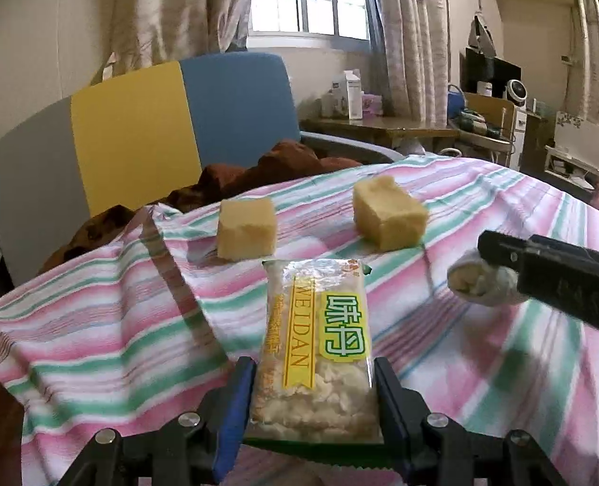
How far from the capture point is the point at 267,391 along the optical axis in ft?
0.319

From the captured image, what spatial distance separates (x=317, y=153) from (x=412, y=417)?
0.979 m

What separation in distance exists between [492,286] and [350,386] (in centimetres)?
12.2

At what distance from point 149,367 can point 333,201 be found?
0.293 metres

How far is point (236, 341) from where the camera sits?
17.4cm

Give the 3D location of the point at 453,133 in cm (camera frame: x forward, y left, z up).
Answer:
(110.8, -66.8, 51.0)

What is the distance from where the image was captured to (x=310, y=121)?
126.5 cm

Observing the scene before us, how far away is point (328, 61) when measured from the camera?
1.295m

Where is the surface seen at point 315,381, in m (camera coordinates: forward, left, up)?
(0.099, -0.006, -0.051)

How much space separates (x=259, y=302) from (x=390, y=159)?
600 mm

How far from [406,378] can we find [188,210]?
0.636 meters

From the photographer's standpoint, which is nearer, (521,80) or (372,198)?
(372,198)

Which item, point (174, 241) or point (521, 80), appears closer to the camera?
point (174, 241)

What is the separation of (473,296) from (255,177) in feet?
1.489

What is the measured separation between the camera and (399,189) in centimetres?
29.9

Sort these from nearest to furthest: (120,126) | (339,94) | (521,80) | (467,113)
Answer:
(120,126) < (339,94) < (467,113) < (521,80)

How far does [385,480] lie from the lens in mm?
93

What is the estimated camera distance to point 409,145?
1063 mm

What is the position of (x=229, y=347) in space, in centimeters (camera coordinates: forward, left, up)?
(16.7, 4.4, -6.3)

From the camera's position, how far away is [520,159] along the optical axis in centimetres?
184.4

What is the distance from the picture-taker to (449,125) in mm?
1551

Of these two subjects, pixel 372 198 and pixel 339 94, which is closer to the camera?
pixel 372 198

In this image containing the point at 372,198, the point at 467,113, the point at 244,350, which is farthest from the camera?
the point at 467,113
